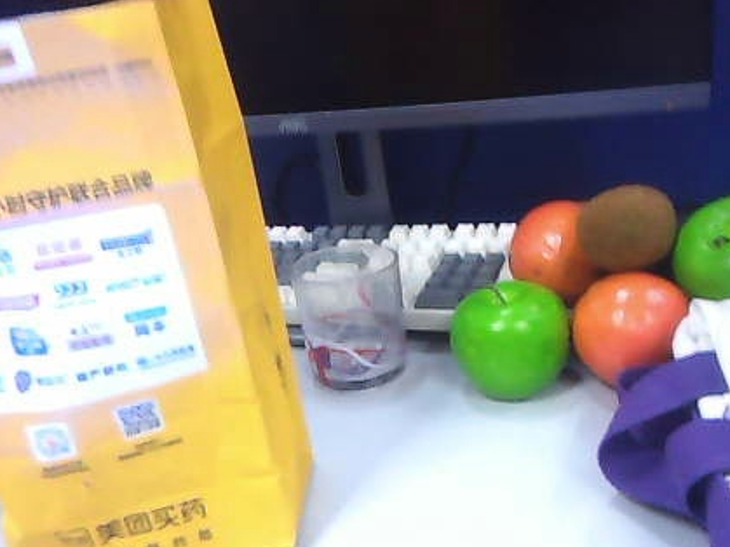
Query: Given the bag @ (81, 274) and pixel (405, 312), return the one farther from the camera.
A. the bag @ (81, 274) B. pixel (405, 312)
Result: B. pixel (405, 312)
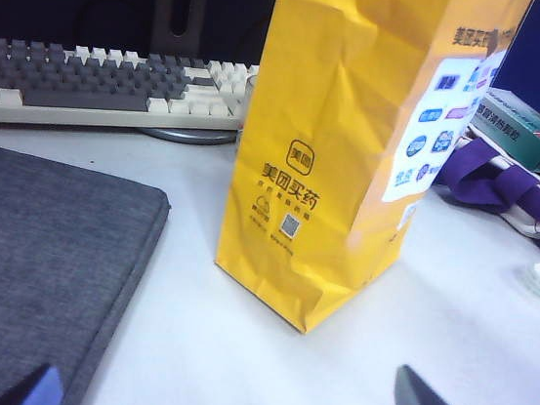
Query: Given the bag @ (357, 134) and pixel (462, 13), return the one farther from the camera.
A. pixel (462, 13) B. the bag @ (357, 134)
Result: B. the bag @ (357, 134)
